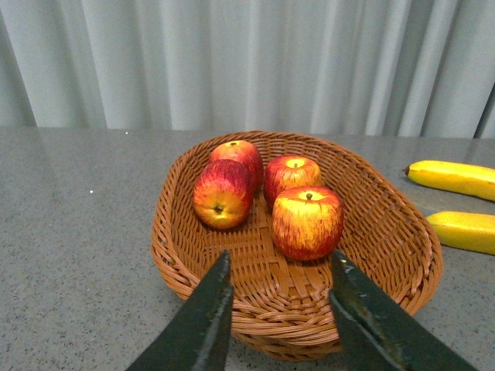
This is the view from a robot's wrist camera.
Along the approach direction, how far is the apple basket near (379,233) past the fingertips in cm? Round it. 16 cm
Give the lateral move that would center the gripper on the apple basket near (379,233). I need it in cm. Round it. 12 cm right
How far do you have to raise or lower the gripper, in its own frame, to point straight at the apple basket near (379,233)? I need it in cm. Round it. 12 cm down
